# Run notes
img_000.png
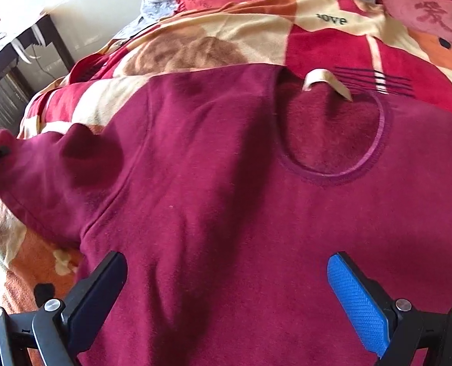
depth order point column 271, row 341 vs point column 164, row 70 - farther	point column 164, row 70
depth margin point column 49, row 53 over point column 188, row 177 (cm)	99.0
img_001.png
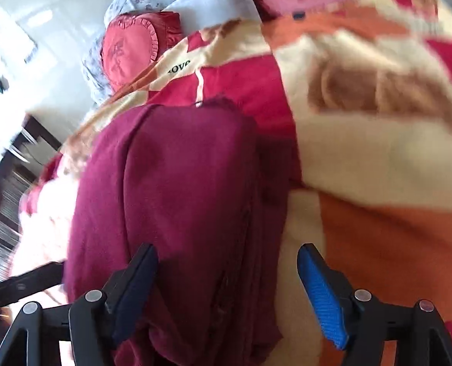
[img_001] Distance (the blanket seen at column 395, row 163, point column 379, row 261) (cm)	7.0
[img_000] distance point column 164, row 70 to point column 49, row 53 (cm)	165.3
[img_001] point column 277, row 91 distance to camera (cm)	26.1
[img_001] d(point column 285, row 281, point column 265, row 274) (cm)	1.5
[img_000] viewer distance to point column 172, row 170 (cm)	17.3
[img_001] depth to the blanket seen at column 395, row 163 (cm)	13.9
